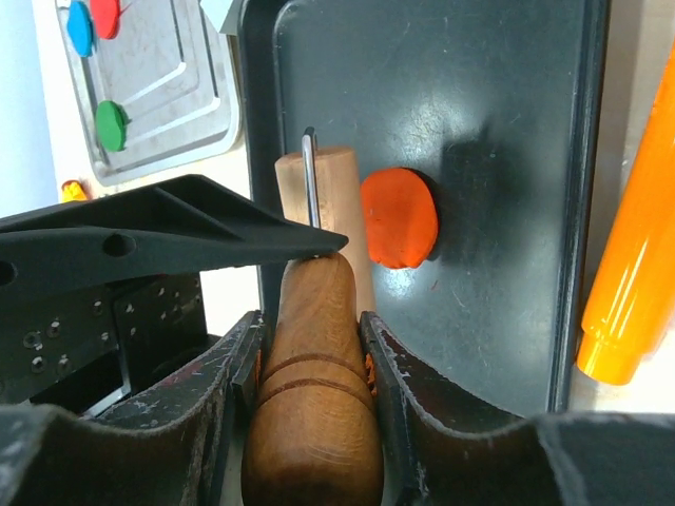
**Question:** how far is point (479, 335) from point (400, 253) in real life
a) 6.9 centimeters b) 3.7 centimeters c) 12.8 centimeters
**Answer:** a) 6.9 centimeters

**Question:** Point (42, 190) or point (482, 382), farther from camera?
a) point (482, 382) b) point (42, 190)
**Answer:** b) point (42, 190)

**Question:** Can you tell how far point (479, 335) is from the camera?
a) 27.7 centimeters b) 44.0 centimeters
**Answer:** a) 27.7 centimeters

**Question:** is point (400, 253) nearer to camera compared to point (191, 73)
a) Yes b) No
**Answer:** a) Yes

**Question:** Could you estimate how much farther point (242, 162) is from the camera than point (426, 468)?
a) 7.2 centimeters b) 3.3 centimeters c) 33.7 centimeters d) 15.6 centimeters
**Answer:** c) 33.7 centimeters

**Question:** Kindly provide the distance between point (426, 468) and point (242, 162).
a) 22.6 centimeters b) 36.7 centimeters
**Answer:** b) 36.7 centimeters

